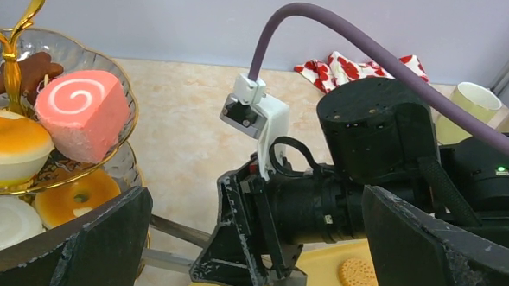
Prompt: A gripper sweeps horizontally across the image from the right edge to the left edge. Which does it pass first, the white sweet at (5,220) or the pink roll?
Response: the pink roll

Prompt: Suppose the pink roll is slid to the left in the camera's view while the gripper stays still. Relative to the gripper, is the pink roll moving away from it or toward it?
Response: away from it

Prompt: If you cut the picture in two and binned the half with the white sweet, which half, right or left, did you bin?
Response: left

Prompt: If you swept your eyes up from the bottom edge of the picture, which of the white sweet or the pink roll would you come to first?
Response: the white sweet

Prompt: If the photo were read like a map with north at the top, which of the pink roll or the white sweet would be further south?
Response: the white sweet

